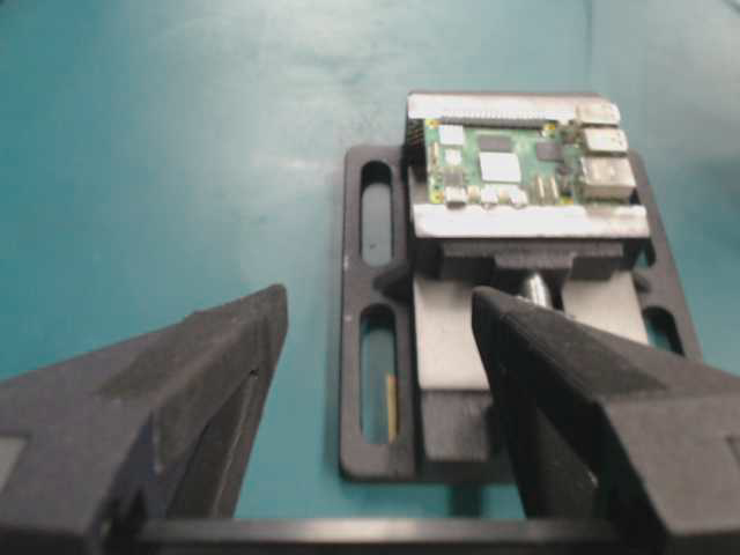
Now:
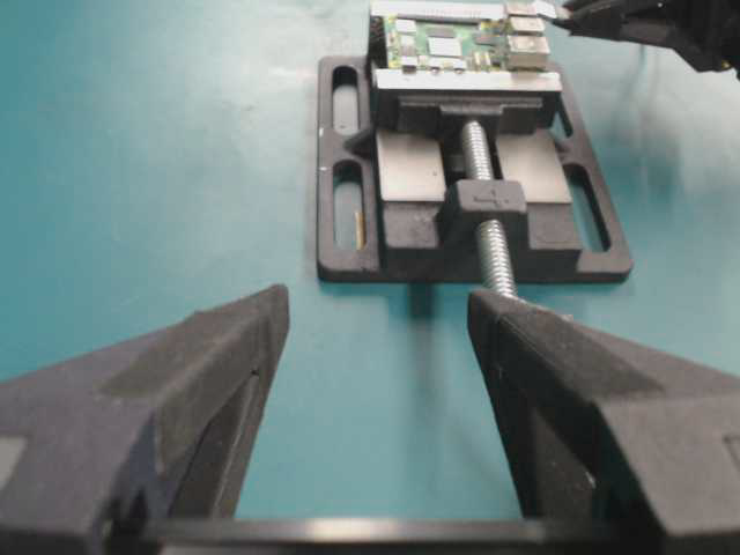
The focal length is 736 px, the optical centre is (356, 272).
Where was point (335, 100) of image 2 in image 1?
[364, 204]
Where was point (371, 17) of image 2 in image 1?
[409, 119]
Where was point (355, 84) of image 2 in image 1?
[389, 185]
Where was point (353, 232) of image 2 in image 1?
[383, 409]
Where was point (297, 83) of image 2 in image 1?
[319, 179]
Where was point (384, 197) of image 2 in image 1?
[422, 382]
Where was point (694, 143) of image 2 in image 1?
out of view
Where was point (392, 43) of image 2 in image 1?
[434, 164]
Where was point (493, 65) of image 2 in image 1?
[561, 195]
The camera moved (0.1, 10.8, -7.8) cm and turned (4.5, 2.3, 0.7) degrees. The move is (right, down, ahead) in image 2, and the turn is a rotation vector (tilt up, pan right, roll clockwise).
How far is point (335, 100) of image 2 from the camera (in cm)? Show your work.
Same point in image 1: (364, 204)
Lens distortion: small
Without the rotation = (364, 204) rotated by (-4.5, -2.3, -0.7) degrees = (334, 262)
Parallax in y = 262 - 100 = 162 px
Pixels from centre = 262 - 272 = -10 px
Depth = (focal length × move down - pixels from centre × move ahead) / parallax = (736 × 10.8 - (-10) × (-7.8)) / 162 = (7948.8 - 78) / 162 = 7870.8 / 162 = 48.6 cm
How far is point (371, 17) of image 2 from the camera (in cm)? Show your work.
Same point in image 1: (409, 119)
Lens distortion: small
Without the rotation = (409, 119) rotated by (-4.5, -2.3, -0.7) degrees = (377, 178)
Parallax in y = 178 - 17 = 161 px
Pixels from centre = 178 - 272 = -94 px
Depth = (focal length × move down - pixels from centre × move ahead) / parallax = (736 × 10.8 - (-94) × (-7.8)) / 161 = (7948.8 - 733.2) / 161 = 7215.6 / 161 = 44.8 cm
